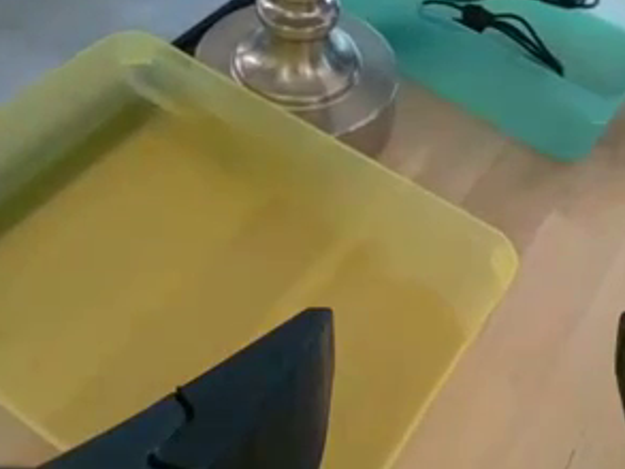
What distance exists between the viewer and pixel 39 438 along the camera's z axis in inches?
13.14

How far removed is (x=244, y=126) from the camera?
0.394m

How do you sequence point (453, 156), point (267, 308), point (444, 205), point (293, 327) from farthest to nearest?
point (453, 156), point (267, 308), point (444, 205), point (293, 327)

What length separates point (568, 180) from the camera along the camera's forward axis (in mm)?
430

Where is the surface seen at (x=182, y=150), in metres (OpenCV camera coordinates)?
(-0.077, -0.051, 0.430)

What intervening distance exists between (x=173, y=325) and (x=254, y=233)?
0.069 meters

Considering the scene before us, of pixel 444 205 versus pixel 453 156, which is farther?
pixel 453 156

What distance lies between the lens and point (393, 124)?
447 millimetres

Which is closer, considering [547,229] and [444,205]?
[444,205]

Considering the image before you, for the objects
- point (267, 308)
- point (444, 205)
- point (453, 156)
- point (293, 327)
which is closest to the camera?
point (293, 327)

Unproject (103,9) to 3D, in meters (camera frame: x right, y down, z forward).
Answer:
(-0.517, -0.566, 1.804)

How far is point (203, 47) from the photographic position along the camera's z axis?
17.29 inches

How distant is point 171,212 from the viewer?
1.334 feet

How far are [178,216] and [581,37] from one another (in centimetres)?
33.3

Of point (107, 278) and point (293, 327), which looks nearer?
point (293, 327)

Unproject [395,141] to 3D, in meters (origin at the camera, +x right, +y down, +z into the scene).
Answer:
(0.055, -0.060, 0.444)

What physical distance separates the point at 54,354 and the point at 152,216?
0.091m

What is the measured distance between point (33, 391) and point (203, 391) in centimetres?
29.8

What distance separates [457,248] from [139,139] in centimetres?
20.7

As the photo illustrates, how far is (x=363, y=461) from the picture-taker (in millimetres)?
327

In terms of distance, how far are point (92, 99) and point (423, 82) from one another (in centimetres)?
21.1

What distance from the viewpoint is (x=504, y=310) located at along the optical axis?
0.375 meters

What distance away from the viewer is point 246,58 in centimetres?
41.7
